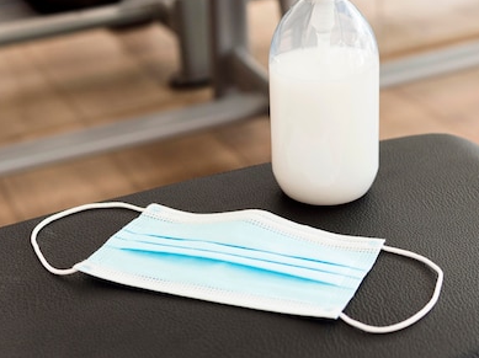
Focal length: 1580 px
(1) What distance separates the point at (0, 6) from the camera?
Solution: 180.8 cm from the camera.
(2) Could you tell me how far apart the hand sanitizer bottle at (323, 81) and the blue medical mask at (238, 261) really are?
Solution: That's roughly 13.8 cm.
(3) Taking depth into account, what's the distance between the point at (298, 112) and the mask ear loop at (64, 215)?
Solution: Straight line: 19.0 cm.
(4) Find the distance between the mask ear loop at (64, 215) and the camera.
Solution: Roughly 114.5 cm.
(5) How far is the blue medical mask from where the picture was taken?
Solution: It's 106.9 cm away.
(6) The hand sanitizer bottle at (323, 81) is how far from the camera?
Solution: Approximately 110.1 cm.
